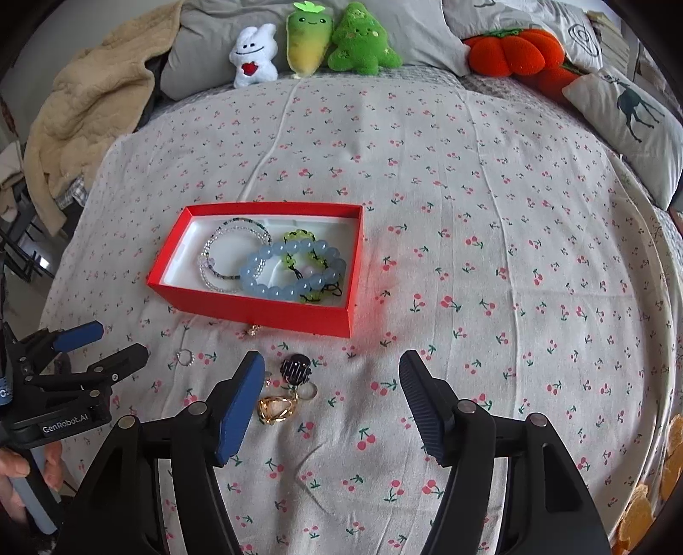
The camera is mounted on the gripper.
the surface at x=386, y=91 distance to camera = 13.2in.
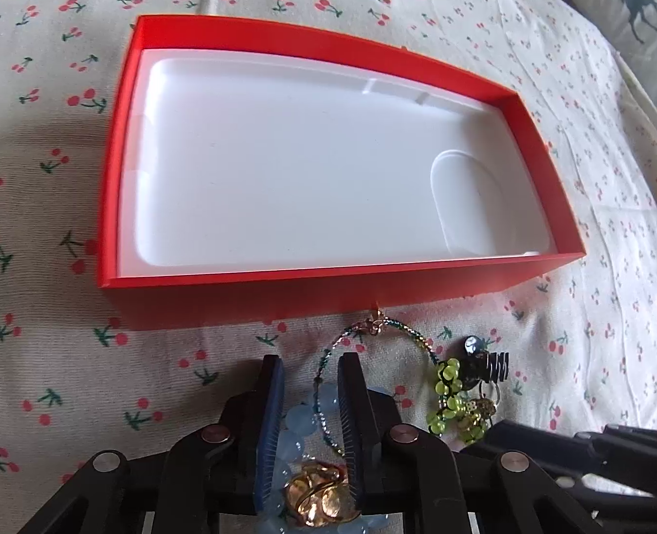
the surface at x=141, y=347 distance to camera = 4.2in.
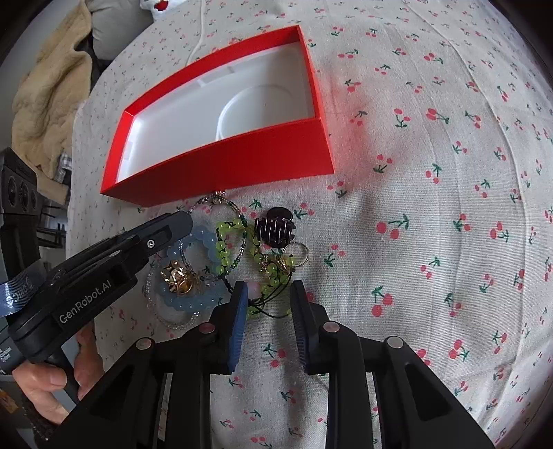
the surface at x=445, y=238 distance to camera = 3.5in.
